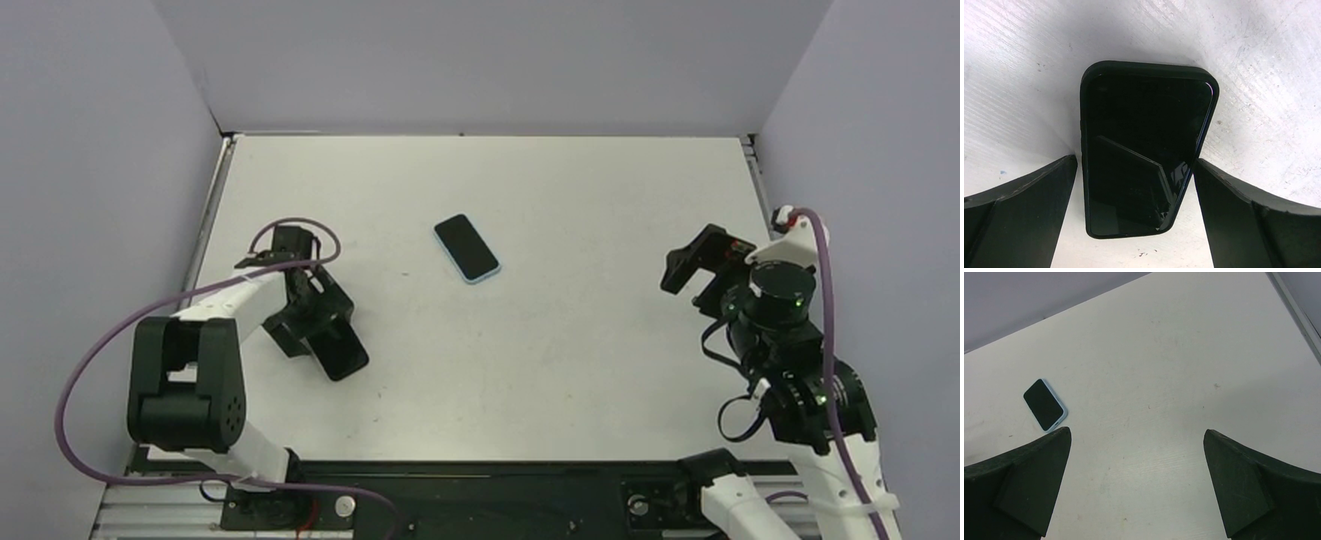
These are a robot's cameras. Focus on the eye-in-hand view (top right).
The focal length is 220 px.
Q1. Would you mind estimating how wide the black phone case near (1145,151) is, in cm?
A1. 7.6 cm

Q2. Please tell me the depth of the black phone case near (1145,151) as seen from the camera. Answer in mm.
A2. 139 mm

